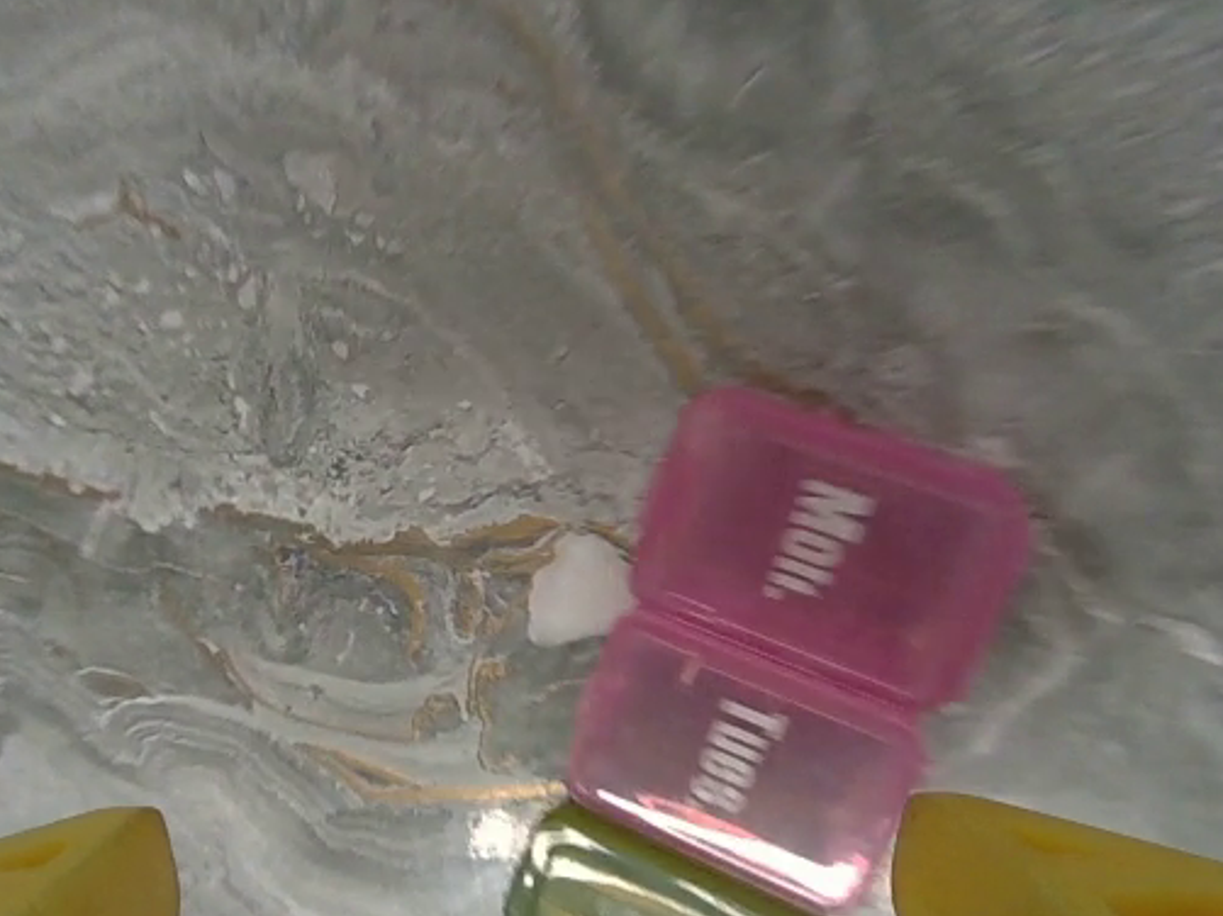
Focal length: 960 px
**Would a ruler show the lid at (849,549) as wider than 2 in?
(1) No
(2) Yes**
(1) No

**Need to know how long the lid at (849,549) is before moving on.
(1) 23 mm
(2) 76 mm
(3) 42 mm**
(3) 42 mm

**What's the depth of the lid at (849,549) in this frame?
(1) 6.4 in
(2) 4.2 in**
(2) 4.2 in

